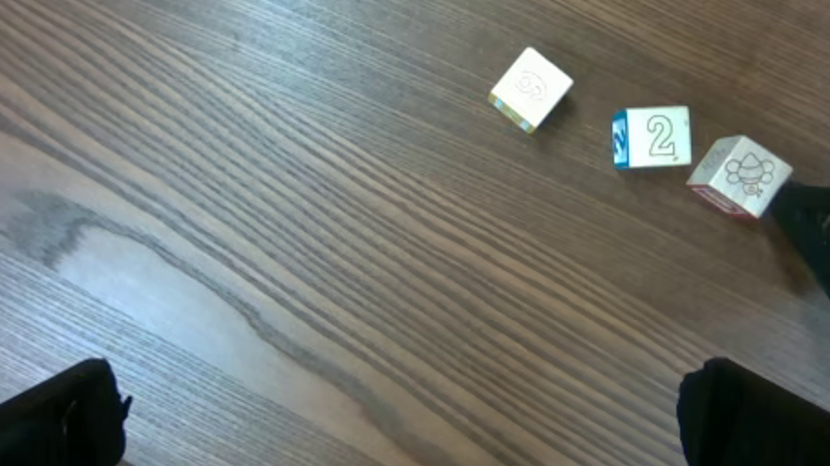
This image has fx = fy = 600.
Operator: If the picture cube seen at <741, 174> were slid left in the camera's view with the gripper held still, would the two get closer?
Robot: yes
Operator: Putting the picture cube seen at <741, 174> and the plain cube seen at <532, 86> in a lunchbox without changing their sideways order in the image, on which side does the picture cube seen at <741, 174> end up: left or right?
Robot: right
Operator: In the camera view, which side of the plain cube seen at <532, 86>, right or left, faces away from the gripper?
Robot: right
